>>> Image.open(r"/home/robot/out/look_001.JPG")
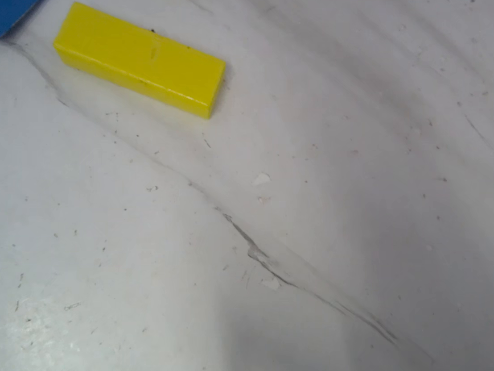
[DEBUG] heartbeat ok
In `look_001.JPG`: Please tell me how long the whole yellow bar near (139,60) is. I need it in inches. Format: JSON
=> {"value_in": 3.7}
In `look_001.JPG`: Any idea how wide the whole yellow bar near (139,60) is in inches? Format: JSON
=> {"value_in": 1.4}
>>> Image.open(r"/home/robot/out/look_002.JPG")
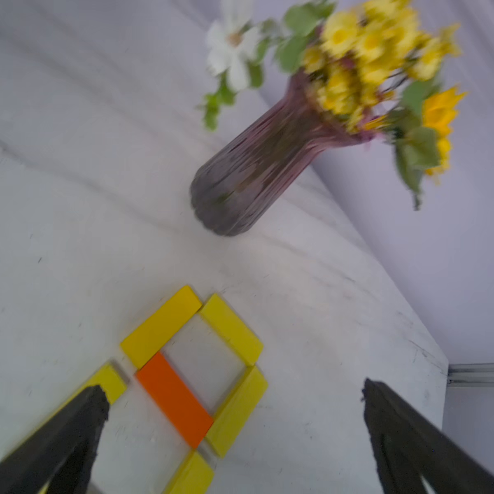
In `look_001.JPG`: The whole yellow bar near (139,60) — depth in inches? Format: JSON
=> {"value_in": 6.7}
